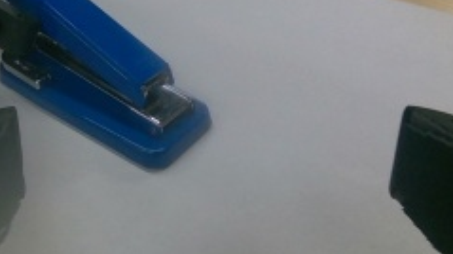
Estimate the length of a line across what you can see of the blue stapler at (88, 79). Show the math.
Physical span: about 5.8 cm
Opposite edges: (63, 120), (122, 27)
Span in the image = sqrt((122 - 63)^2 + (120 - 27)^2) = 110 px
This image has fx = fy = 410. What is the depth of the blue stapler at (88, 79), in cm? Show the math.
Distance = focal length * physical span / span in the image = 410 * 5.8 / 110 = 21.6 cm
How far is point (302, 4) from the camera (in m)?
0.329
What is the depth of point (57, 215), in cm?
17.7
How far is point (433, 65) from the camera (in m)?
0.260
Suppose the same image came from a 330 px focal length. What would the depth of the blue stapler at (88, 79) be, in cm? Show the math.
Distance = focal length * physical span / span in the image = 330 * 5.8 / 110 = 17.4 cm
